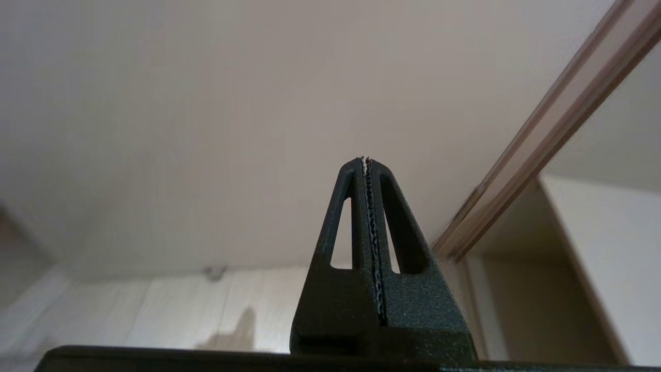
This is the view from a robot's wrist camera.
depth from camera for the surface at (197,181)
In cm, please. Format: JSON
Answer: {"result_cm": 56.7}
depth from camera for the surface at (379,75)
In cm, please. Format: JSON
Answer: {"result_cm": 45.3}
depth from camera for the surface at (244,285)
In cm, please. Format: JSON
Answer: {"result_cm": 82.3}
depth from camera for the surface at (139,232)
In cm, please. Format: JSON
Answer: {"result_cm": 65.6}
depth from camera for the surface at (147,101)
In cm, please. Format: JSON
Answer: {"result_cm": 43.2}
